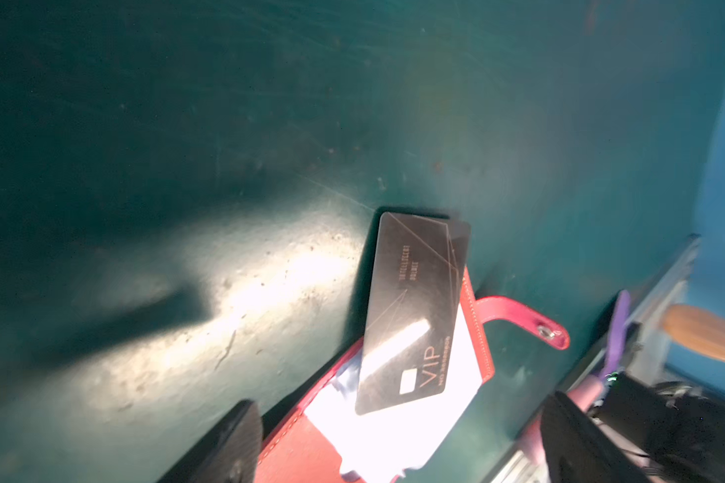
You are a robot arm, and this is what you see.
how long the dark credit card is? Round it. roughly 9 cm
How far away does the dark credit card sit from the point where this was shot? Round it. roughly 15 cm
